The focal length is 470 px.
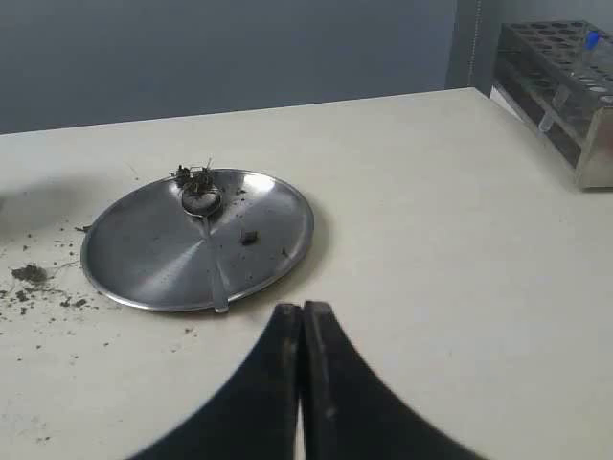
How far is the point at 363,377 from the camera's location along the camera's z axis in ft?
0.268

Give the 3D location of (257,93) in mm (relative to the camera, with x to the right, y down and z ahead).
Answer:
(-98, -239, 965)

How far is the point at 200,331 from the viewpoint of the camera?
34.8cm

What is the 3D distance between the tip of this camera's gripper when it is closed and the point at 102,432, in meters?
0.230

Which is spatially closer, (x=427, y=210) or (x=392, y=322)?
(x=392, y=322)

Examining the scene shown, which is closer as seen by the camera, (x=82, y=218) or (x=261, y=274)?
(x=261, y=274)

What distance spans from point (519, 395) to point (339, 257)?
17.0cm

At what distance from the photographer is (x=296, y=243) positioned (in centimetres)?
41.3

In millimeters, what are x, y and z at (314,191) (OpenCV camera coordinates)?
(10, -20, 498)

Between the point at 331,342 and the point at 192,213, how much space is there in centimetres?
38.1

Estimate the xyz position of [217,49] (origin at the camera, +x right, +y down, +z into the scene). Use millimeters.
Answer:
(-166, -306, 902)

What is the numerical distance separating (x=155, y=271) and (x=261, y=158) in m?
0.211

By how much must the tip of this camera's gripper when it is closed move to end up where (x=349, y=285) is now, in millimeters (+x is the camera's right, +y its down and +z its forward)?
(36, 28, 261)

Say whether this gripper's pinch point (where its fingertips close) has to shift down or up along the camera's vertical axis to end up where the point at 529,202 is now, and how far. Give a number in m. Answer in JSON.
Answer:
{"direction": "up", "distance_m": 0.040}

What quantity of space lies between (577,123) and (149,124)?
520 mm

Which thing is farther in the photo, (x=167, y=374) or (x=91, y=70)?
(x=91, y=70)

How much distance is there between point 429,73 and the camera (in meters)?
1.013

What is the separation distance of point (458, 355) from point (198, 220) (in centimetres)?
26.2

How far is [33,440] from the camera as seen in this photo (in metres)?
0.284

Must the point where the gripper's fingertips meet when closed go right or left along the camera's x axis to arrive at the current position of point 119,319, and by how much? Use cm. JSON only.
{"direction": "left", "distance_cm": 14.0}

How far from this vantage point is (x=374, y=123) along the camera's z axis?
630 millimetres

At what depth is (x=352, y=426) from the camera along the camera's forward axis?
66 mm

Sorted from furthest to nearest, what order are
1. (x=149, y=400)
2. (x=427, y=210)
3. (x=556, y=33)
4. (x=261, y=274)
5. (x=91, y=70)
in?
(x=91, y=70) > (x=556, y=33) > (x=427, y=210) > (x=261, y=274) > (x=149, y=400)

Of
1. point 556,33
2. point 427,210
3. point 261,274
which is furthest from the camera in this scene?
point 556,33

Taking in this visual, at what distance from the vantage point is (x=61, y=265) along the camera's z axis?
415 mm

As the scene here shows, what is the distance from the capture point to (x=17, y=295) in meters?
0.387

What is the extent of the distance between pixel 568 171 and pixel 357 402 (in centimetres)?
51.5
